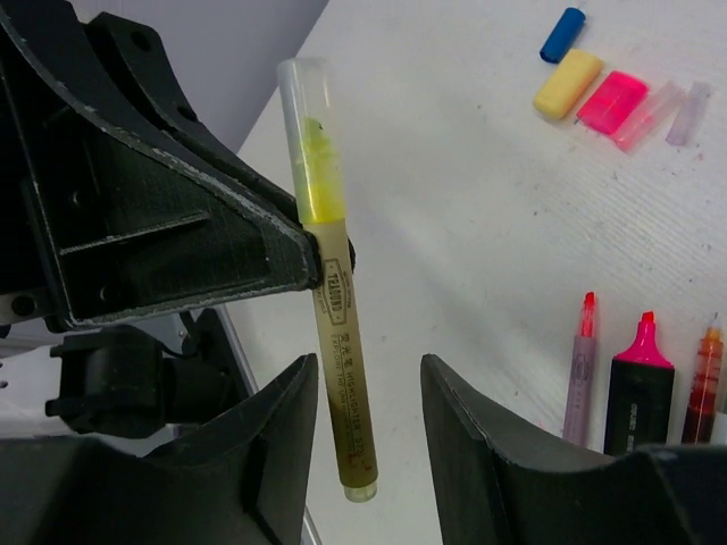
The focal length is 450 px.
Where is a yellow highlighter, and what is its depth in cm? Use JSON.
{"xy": [301, 76], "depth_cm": 10.1}
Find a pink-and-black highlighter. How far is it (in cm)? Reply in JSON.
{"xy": [642, 375], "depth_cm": 21.5}
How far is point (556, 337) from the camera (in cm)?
26.2
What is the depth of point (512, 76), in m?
0.319
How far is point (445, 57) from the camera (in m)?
0.367
